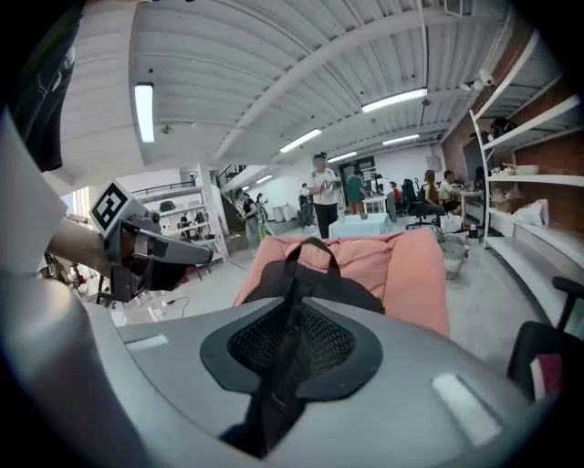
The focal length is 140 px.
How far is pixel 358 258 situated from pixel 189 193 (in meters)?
3.94

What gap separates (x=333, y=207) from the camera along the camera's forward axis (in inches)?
82.26

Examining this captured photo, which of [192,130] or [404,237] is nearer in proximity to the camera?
[404,237]

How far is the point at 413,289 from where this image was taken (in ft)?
0.80

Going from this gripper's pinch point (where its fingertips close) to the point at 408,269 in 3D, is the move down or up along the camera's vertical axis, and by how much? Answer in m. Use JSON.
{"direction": "down", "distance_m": 0.044}

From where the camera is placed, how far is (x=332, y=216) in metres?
2.13

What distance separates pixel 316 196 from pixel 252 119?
6.277 ft

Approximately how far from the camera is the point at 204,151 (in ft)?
9.87

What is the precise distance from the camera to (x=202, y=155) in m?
3.09

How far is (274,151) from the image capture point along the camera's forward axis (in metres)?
4.14

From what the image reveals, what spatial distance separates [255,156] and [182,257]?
4.92 m

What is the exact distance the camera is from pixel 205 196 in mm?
3223

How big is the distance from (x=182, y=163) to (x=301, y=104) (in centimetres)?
315.4

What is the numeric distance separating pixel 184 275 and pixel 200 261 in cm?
4.8

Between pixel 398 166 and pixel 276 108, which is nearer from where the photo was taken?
pixel 276 108

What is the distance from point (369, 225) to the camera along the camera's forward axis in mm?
1367

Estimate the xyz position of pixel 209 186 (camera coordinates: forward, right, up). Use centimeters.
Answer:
(330.3, -227.4, 120.1)

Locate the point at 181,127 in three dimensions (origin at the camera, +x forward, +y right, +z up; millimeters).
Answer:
(1773, -2092, 1917)

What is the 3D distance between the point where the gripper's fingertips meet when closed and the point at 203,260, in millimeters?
134

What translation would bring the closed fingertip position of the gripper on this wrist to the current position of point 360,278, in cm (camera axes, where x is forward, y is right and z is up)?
(25.9, 20.3, -8.6)

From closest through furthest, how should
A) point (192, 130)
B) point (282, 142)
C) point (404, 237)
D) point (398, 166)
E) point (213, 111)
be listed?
point (404, 237) < point (213, 111) < point (192, 130) < point (282, 142) < point (398, 166)

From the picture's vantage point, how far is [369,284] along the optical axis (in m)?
0.35

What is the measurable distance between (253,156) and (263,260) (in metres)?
4.65

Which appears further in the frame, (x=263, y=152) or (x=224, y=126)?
(x=263, y=152)

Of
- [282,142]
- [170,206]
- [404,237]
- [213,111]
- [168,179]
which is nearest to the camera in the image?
[404,237]

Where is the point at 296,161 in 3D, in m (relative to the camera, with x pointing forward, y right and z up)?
(4.730, 0.098, 2.525)

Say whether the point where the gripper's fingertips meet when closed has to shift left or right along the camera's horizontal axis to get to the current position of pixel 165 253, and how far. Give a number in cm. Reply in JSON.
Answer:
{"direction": "left", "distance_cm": 15.8}
